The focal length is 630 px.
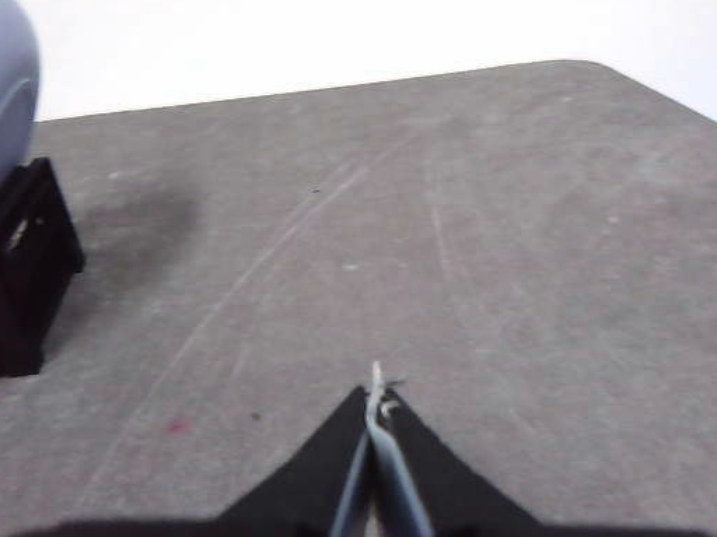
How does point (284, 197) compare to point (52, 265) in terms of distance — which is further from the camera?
point (284, 197)

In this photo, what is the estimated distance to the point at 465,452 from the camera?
27.3cm

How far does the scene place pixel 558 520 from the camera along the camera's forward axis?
0.790 ft

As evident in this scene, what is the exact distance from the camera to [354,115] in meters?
0.67

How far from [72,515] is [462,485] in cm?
22.9

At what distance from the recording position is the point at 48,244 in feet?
1.27

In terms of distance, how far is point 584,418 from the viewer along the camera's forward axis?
28.4cm

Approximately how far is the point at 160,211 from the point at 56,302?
12.9 cm

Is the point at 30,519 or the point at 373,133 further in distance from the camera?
the point at 373,133

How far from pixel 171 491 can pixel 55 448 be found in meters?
0.07

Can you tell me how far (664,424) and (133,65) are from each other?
631 mm

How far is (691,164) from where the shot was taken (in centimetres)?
50.2

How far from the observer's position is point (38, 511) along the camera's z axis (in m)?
0.27

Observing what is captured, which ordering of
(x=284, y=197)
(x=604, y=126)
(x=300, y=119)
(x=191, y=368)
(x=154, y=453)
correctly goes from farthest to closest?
1. (x=300, y=119)
2. (x=604, y=126)
3. (x=284, y=197)
4. (x=191, y=368)
5. (x=154, y=453)

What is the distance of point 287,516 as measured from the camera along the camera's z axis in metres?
0.08

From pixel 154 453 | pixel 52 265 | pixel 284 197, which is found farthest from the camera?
pixel 284 197

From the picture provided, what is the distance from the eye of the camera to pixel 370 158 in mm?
560

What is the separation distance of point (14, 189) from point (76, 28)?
39.9 cm

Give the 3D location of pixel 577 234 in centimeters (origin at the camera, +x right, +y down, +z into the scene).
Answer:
(14.8, -2.3, 42.4)

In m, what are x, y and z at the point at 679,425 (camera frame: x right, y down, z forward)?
(0.143, 0.070, 0.277)

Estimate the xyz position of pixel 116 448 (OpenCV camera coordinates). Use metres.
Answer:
(-0.110, 0.082, 0.291)

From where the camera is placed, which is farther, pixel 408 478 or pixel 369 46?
pixel 369 46

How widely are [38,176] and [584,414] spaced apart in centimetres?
32.3
